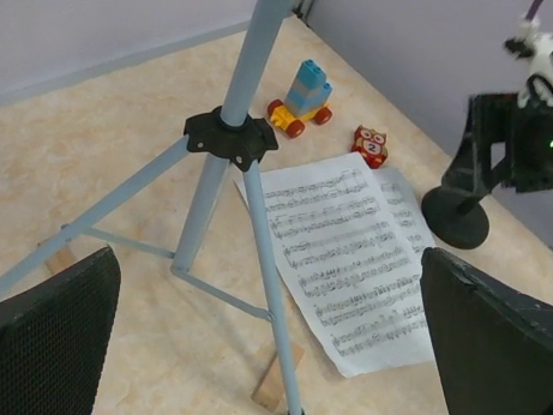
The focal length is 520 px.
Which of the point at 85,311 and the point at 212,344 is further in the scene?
the point at 212,344

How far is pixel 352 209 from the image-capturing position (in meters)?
0.743

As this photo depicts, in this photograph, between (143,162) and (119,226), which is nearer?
(119,226)

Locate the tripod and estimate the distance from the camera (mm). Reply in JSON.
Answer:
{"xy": [233, 134], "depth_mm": 379}

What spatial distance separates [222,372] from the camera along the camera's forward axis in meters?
0.554

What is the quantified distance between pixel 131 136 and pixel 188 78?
0.155 metres

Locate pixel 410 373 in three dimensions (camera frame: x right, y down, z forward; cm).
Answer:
(16.0, 19.8, 62.4)

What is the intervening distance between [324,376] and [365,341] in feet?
0.238

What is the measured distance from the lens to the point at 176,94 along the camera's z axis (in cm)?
76.5

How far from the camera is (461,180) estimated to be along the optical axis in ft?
1.823

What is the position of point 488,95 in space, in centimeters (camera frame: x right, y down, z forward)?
(20.7, -11.0, 50.5)

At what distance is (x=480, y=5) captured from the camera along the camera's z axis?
0.804 meters

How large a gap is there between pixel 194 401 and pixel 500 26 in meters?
0.697

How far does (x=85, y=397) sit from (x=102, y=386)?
0.426 meters

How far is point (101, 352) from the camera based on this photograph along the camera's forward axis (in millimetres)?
134

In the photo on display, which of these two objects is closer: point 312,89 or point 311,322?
point 311,322

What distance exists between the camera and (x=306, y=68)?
721 mm

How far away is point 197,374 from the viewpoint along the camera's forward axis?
544mm

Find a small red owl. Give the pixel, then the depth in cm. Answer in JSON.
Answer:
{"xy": [370, 144], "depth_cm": 81.1}
